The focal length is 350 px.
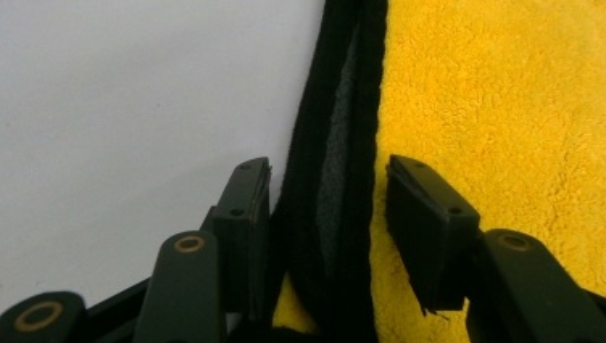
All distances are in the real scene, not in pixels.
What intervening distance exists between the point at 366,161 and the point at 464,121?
0.041m

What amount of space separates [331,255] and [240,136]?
0.054 m

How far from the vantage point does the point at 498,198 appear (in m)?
0.110

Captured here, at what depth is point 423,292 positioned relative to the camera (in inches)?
3.14

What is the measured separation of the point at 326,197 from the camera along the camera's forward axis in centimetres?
10.0

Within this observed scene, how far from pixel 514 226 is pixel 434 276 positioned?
0.048 meters

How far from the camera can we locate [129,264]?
10.3cm

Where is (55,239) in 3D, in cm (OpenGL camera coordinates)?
(-7.4, -2.0, -10.2)

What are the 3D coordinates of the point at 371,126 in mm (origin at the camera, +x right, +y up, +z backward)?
(21, 14, -110)

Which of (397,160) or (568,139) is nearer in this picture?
(397,160)

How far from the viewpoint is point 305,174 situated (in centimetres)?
9.8

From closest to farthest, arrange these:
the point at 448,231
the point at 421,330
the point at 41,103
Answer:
the point at 448,231
the point at 421,330
the point at 41,103

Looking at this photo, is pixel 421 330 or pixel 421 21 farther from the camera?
pixel 421 21

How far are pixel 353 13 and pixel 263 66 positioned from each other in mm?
41

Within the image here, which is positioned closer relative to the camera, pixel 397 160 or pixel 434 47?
pixel 397 160

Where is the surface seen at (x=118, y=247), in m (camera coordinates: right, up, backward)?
(-0.056, -0.023, -0.104)

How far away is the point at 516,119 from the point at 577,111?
1.01 inches

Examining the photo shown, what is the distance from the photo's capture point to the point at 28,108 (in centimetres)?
11.5

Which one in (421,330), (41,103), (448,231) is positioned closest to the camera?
(448,231)

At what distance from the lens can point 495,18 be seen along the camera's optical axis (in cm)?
14.0

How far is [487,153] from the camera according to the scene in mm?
115

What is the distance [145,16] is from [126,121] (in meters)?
0.048

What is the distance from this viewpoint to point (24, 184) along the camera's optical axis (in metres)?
0.106
